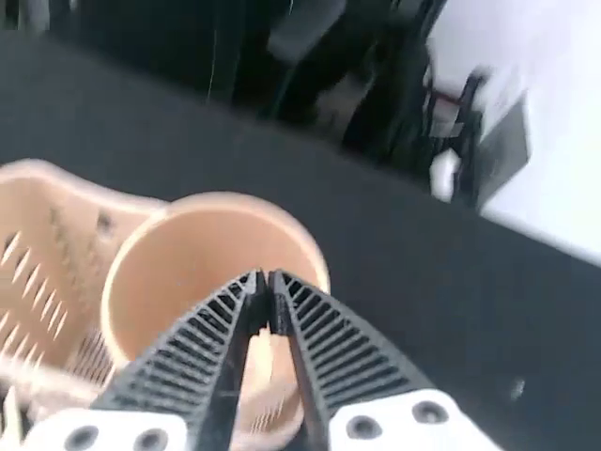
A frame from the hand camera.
Q: Which one's further back, pixel 467,371 or pixel 347,374?
A: pixel 467,371
Q: What depth does the camera see pixel 486,375 at?
A: 0.350 metres
Q: How far from the camera would you say pixel 189,155 is?
A: 0.394 metres
Q: Distance, pixel 358,290 to pixel 459,290?
A: 0.099 metres
Q: Say the depth of pixel 459,290.
A: 0.388 metres
Q: Find the distance between pixel 358,290 and the camera.
A: 0.362 metres
Q: What's the distance to pixel 580,392 from the camera position?
A: 0.365 metres
